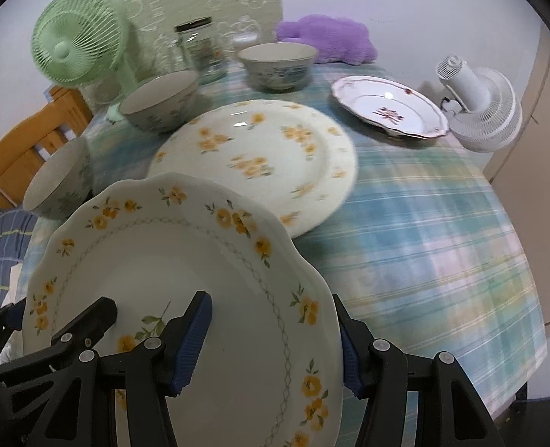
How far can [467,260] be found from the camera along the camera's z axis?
17.0cm

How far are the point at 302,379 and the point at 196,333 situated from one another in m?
0.05

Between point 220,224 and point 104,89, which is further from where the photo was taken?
point 104,89

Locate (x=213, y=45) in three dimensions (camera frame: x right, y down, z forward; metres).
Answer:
(-0.108, -0.331, 0.331)

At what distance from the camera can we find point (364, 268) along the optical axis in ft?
0.58

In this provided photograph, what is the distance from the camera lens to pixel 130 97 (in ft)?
0.88

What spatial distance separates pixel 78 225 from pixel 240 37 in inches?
18.35

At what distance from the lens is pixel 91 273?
0.12 metres

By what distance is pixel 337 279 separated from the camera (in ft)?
0.57

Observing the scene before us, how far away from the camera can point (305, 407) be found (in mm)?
74

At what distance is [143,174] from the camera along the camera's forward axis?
25.8 cm

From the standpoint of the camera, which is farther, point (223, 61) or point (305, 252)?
point (223, 61)

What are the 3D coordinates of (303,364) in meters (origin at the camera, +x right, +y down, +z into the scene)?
(0.013, 0.058, 0.084)

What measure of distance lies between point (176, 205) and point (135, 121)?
0.21m

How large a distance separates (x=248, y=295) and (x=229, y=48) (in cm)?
56.6

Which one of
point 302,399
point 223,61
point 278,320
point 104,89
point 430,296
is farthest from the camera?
point 104,89

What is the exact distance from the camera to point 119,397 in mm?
88

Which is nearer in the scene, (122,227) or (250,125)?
(122,227)

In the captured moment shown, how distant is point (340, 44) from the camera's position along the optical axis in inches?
14.80

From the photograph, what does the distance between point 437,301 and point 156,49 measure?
0.68m

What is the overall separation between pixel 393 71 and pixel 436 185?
521 millimetres

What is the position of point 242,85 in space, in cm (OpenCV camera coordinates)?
(-5.5, -25.0, 36.8)

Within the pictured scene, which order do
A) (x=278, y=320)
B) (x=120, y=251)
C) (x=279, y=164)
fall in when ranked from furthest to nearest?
(x=279, y=164)
(x=120, y=251)
(x=278, y=320)
